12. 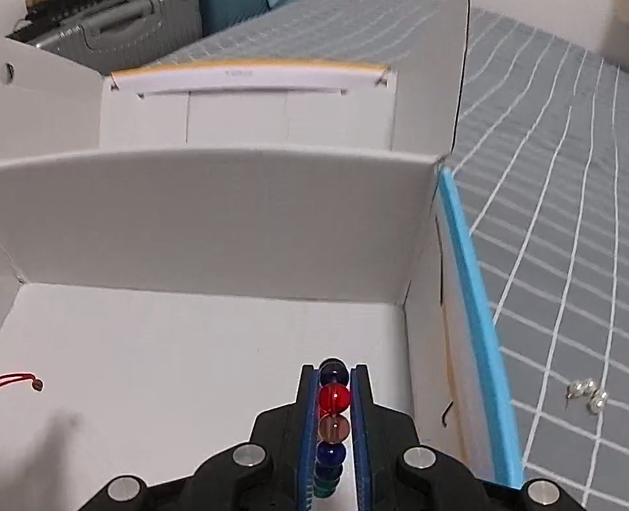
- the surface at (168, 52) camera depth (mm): 803
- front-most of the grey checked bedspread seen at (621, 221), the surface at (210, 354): surface at (210, 354)
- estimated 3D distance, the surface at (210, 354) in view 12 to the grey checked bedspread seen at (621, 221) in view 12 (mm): 464
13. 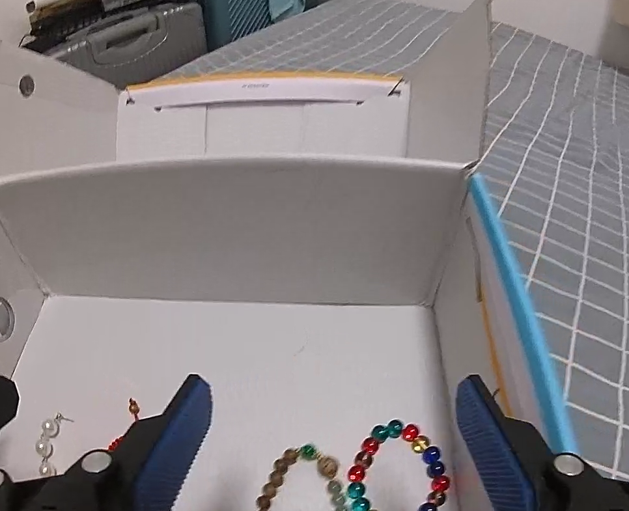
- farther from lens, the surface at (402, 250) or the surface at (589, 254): surface at (589, 254)
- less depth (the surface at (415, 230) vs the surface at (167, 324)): surface at (415, 230)
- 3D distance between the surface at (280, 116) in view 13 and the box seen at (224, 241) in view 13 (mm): 227
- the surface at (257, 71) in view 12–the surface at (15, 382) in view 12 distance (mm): 375
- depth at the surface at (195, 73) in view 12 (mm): 403
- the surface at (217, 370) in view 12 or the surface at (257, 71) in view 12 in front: surface at (217, 370) in view 12
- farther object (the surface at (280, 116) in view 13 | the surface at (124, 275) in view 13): surface at (280, 116) in view 13
